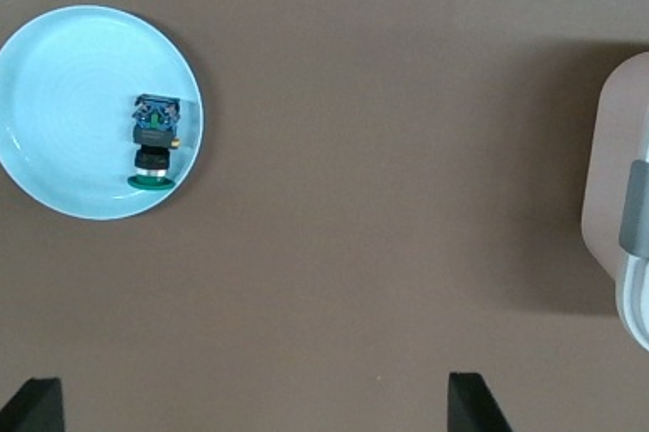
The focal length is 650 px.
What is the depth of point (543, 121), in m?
0.575
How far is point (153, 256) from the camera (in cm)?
60.1
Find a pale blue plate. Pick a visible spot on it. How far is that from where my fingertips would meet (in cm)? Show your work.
Where the fingertips would meet: at (260, 386), depth: about 16.4 cm
Pale blue plate: at (69, 74), depth: about 56.1 cm
Ahead = object depth - fingertip depth = 56.1 - 16.4 = 39.7 cm
Right of the fingertips: about -18.9 cm
Down from the fingertips: about -11.9 cm
Distance = sqrt(ahead^2 + right^2 + down^2) = sqrt(39.7^2 + (-18.9)^2 + (-11.9)^2) = 45.6 cm
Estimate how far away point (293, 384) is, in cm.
63.3
